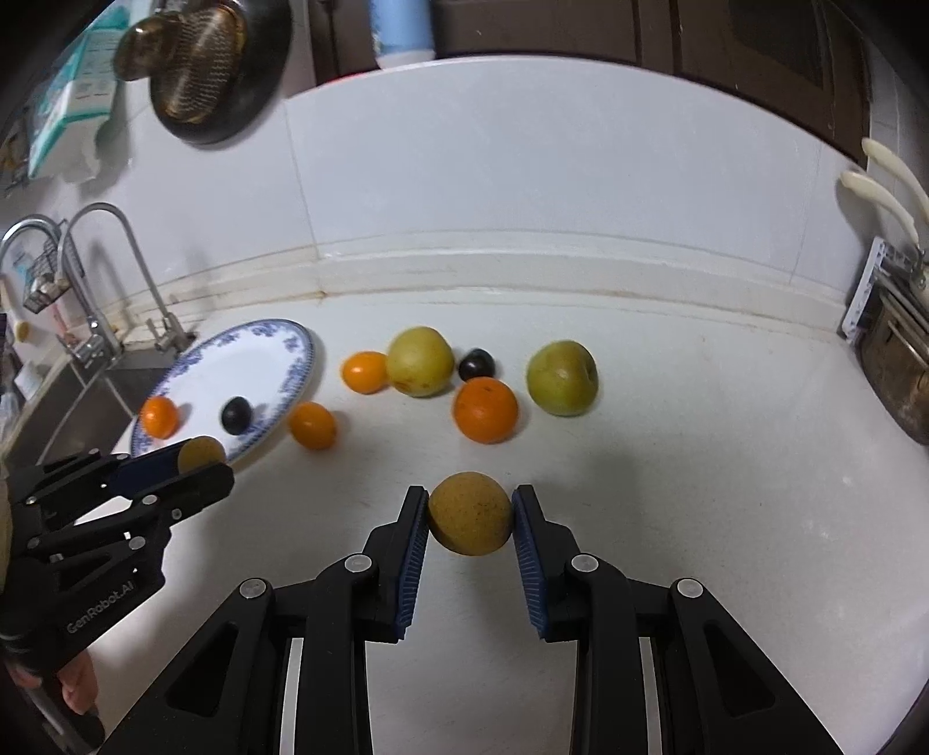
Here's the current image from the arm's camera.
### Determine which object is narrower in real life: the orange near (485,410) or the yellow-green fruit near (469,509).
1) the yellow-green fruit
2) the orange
1)

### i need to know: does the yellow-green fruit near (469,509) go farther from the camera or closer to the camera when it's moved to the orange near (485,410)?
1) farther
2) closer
1)

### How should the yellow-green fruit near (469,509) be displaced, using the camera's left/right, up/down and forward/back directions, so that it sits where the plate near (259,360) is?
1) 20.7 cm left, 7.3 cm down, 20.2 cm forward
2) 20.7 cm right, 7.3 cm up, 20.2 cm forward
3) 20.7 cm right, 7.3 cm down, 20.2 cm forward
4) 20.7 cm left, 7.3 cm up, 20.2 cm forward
4)

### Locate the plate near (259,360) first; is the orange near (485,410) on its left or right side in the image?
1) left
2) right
2)

